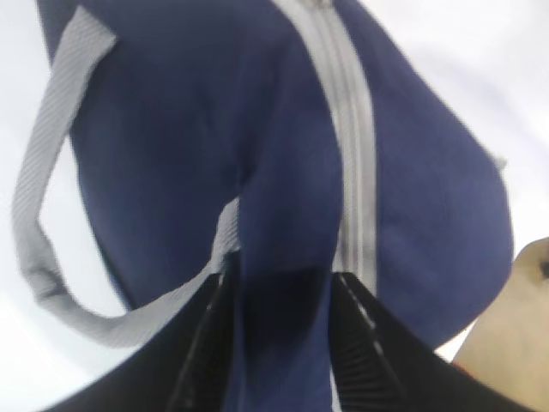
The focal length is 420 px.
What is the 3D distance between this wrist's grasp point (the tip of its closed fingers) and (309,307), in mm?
8

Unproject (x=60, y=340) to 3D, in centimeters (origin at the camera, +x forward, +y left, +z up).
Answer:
(31.3, 15.7, -10.9)

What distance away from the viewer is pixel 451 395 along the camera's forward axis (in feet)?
0.210

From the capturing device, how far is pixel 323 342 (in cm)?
12.2

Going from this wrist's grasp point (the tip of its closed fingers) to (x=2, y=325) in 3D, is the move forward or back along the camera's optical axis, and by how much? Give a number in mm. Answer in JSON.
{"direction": "forward", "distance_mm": 186}

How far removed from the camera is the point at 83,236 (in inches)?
13.10

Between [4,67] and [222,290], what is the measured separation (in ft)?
1.101

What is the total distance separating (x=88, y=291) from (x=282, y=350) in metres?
0.252

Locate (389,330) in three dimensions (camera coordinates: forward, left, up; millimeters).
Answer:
(86, -23, -28)

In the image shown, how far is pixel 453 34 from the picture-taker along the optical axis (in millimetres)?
473

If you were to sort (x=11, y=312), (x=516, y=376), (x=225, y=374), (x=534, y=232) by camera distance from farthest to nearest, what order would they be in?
(x=516, y=376), (x=534, y=232), (x=11, y=312), (x=225, y=374)

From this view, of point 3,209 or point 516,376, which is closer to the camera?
point 3,209

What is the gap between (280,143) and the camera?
0.126m

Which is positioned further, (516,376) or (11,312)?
(516,376)

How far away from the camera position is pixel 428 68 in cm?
45.1

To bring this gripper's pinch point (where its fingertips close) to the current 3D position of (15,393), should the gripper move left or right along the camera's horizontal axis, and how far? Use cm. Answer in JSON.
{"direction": "left", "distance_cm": 18.4}

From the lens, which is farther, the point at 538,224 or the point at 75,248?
the point at 538,224

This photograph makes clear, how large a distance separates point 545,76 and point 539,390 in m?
1.139

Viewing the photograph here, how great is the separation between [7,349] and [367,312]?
12.23 inches

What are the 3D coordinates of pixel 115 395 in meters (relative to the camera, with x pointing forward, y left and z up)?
(0.064, 0.024, -0.031)

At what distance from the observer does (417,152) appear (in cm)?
14.5

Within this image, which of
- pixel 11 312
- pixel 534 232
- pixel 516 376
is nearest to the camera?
pixel 11 312

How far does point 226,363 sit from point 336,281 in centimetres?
3.4

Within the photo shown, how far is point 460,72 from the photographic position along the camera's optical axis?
46.0 cm

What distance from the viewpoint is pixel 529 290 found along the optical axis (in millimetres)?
1326

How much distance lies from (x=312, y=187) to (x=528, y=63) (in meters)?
0.483

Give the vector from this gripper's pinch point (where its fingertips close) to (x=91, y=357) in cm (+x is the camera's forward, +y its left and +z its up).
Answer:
(19.2, 13.7, -9.0)
